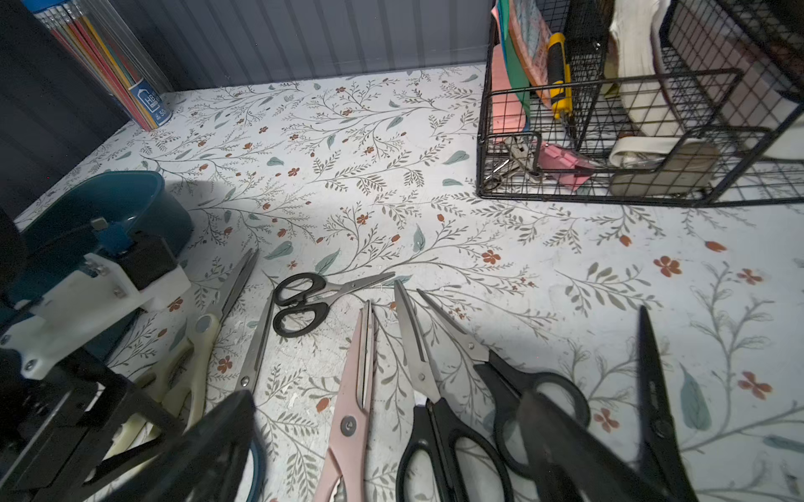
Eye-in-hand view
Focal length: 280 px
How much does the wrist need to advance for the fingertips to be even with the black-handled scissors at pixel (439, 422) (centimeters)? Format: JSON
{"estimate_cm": 6}

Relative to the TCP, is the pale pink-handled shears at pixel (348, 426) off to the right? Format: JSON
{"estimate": false}

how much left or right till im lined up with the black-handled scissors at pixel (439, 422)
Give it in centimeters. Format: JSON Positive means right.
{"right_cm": 3}

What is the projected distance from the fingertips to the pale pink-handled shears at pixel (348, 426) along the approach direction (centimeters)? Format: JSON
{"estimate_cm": 6}

